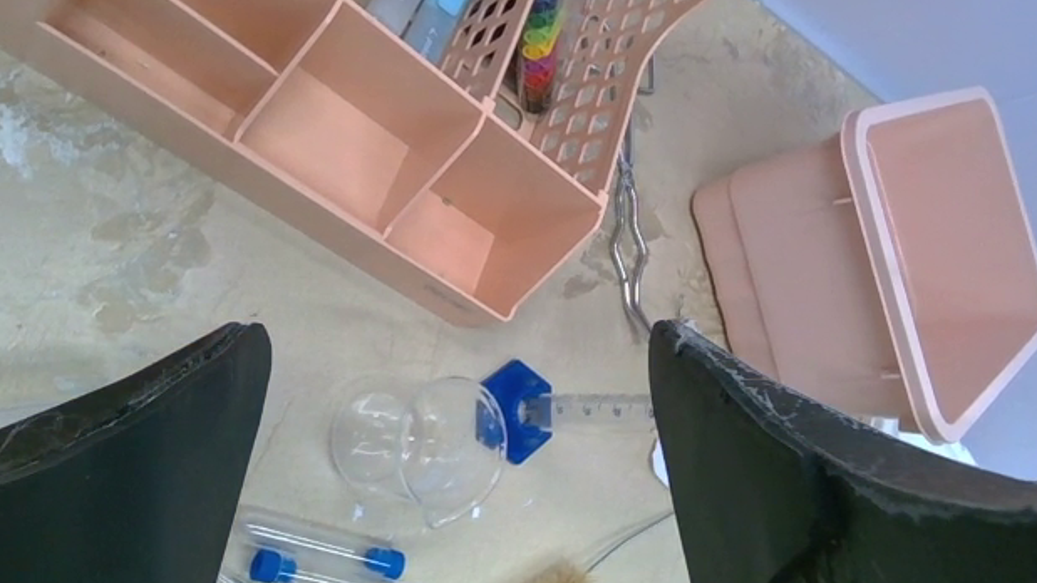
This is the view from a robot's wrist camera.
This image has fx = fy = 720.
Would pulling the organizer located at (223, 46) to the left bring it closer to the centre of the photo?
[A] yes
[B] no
[B]
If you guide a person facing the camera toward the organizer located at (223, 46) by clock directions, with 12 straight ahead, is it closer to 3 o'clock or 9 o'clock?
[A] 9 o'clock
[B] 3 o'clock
[B]
